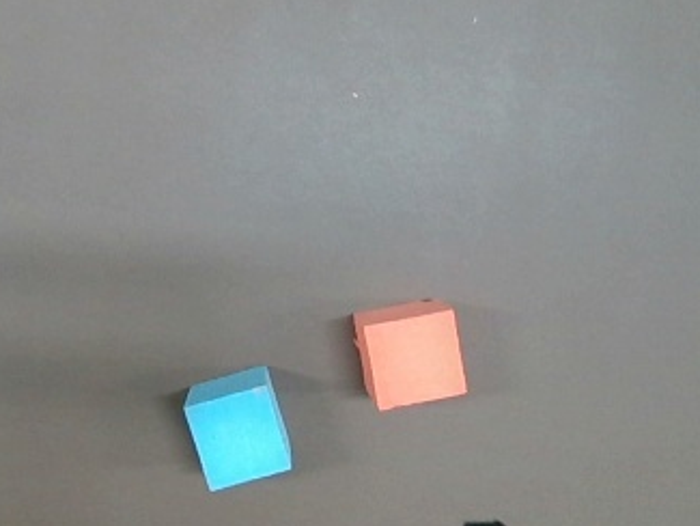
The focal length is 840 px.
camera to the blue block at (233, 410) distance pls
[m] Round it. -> I'd estimate 0.56 m.
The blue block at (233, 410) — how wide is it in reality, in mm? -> It's about 60 mm across.
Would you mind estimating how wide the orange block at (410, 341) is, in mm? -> 67 mm or so.
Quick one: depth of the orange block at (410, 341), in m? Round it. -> 0.56 m from the camera.
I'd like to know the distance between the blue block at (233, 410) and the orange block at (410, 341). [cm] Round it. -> Around 13 cm.
